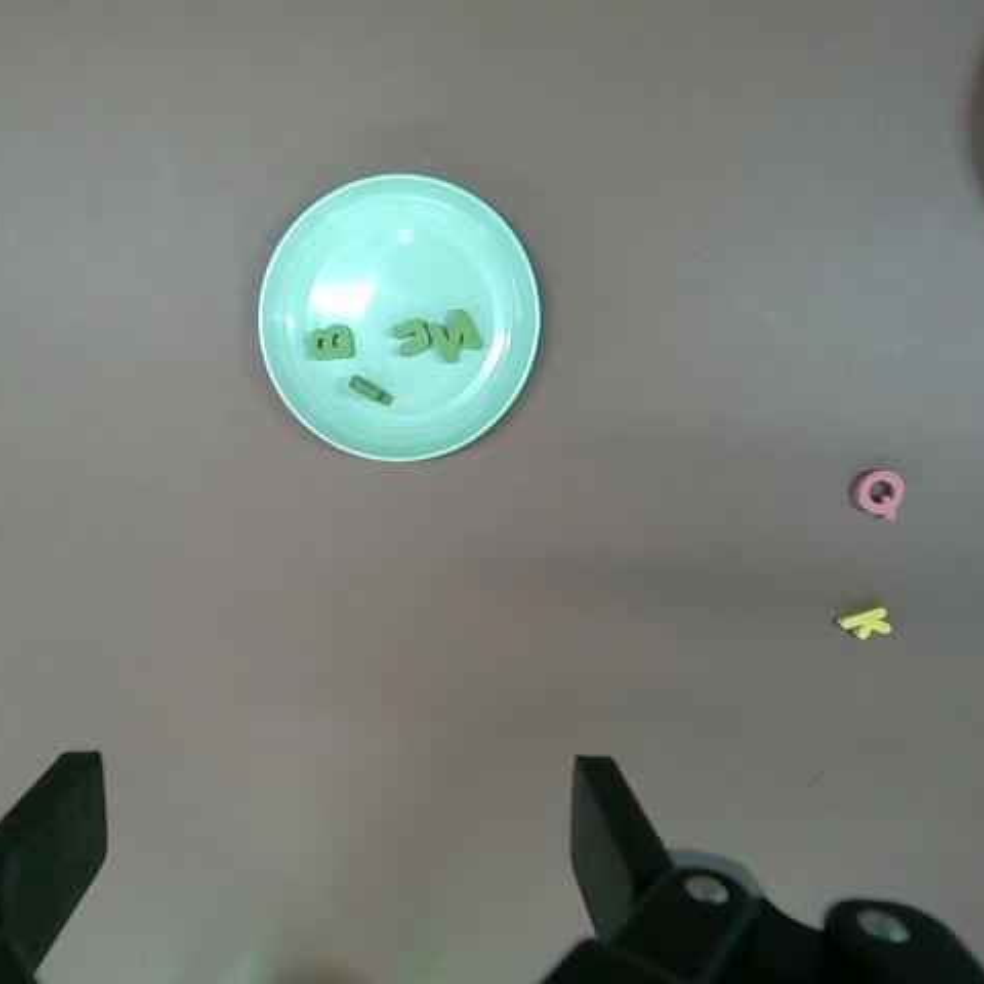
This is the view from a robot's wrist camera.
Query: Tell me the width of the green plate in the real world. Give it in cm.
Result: 20
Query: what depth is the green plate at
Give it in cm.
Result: 57
